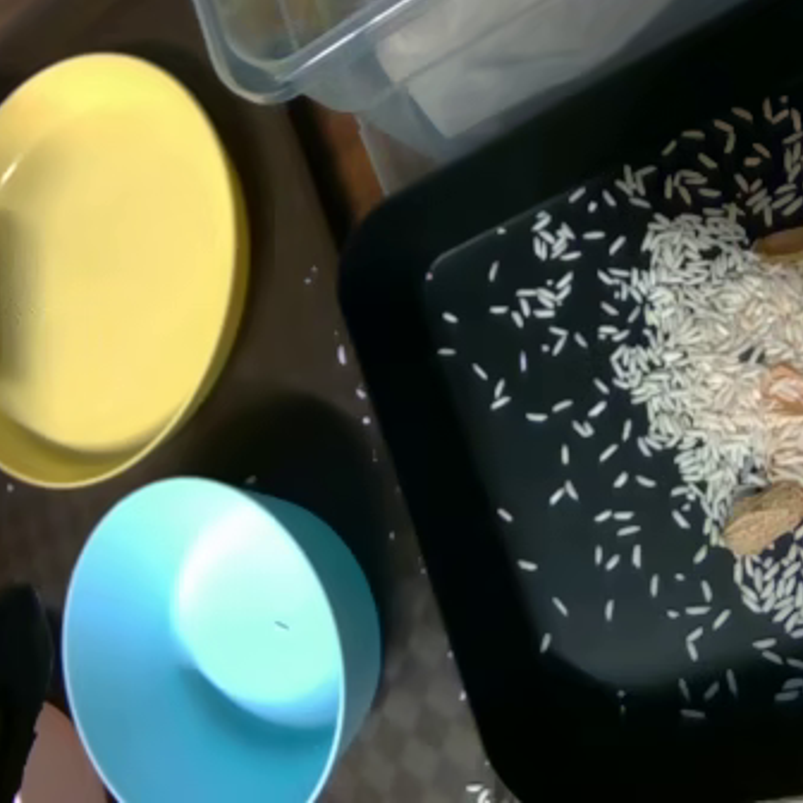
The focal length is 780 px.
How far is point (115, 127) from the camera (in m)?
0.333
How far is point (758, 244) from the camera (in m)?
0.223
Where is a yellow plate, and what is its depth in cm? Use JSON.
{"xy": [89, 252], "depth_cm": 34.3}
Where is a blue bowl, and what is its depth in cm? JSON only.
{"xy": [223, 624], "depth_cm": 29.8}
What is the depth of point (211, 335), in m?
0.309
